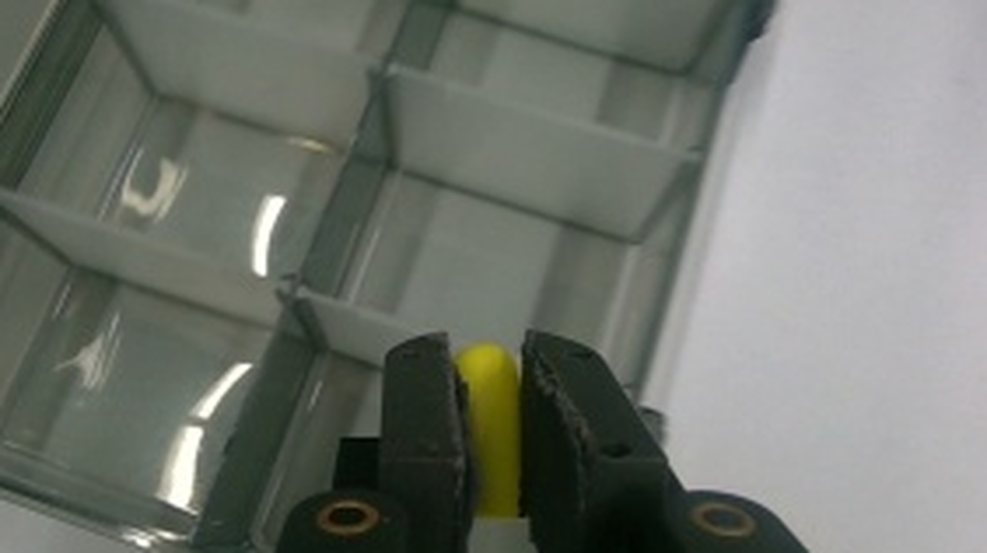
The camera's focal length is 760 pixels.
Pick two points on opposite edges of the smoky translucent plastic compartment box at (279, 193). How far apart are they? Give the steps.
Real size ≈ 13.2 cm
Edge pixels: (10, 113), (660, 308)
Size in pixels = √((660 − 10)² + (308 − 113)²) = 679 px
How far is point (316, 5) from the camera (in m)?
0.199
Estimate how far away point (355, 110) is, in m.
0.169
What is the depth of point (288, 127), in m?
0.187
